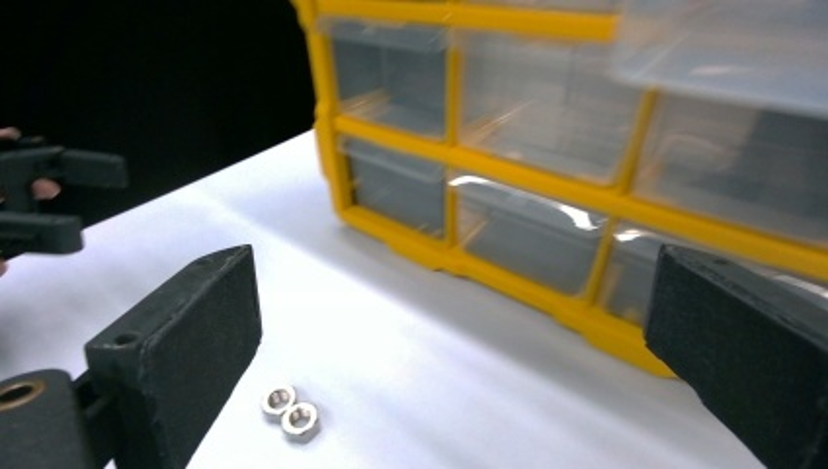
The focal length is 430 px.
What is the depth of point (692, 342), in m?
0.082
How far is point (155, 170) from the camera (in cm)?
129.0
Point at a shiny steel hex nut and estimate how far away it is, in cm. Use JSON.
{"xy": [299, 417], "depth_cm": 27.5}
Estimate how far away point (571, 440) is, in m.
0.254
